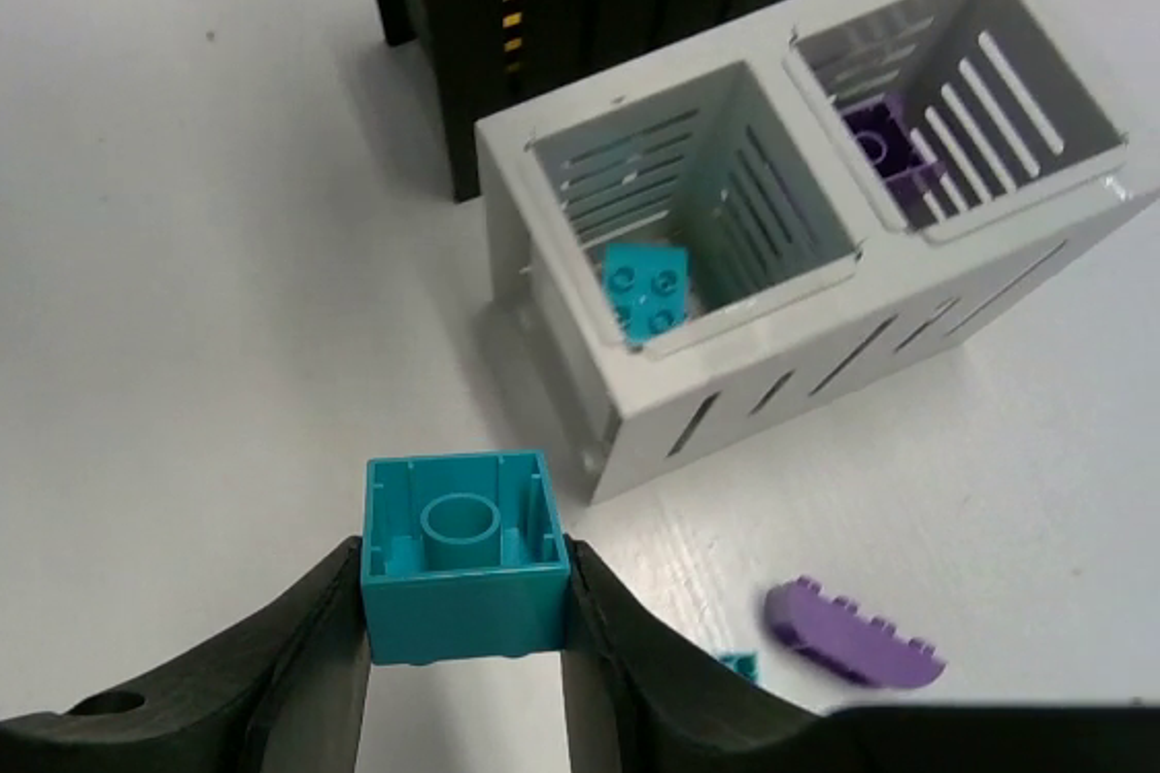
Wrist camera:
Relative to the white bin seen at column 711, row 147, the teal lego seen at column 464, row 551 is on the left in the image.
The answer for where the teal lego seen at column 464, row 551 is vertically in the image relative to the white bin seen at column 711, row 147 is down.
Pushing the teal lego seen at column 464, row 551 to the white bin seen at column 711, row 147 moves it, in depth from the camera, farther
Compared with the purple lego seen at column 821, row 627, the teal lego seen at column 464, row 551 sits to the left in the photo.
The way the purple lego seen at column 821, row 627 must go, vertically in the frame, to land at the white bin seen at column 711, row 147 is up.
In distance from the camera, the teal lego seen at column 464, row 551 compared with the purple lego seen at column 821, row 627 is closer.
